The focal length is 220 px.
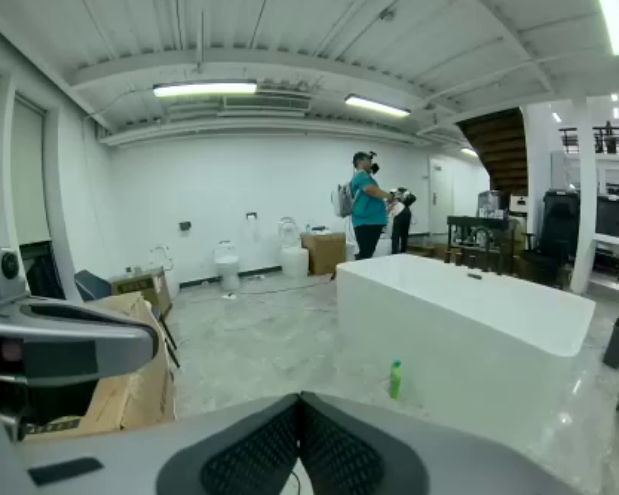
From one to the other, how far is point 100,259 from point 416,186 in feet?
21.35

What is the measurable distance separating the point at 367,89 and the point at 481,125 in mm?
2524

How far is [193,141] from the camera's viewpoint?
11.588ft

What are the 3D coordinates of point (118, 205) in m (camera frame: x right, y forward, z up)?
(-3.171, 3.086, 0.812)

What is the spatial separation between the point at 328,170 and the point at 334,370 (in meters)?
3.96

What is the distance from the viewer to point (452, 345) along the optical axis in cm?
80.7

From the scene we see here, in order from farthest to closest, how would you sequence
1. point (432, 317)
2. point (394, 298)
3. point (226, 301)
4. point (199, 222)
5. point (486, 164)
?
point (486, 164)
point (199, 222)
point (226, 301)
point (394, 298)
point (432, 317)

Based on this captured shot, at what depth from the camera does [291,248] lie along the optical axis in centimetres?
381.4

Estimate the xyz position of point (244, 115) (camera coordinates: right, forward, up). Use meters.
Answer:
(-1.005, 3.337, 2.132)

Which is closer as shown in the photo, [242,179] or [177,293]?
[177,293]

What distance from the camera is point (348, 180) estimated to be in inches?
183.86

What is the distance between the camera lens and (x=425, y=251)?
4382mm

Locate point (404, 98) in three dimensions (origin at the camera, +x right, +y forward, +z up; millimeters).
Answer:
(1657, 3562, 2647)

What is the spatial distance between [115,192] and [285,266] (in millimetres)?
3220

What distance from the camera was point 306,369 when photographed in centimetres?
134.4

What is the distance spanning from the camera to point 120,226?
3.12 metres

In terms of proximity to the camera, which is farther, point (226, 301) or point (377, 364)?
point (226, 301)

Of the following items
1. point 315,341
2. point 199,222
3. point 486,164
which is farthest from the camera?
point 486,164

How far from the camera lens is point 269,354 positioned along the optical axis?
153.7cm

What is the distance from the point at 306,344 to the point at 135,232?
346.3 cm

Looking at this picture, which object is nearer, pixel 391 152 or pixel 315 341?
pixel 315 341

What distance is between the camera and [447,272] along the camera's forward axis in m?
1.49

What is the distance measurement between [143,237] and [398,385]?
4.10m
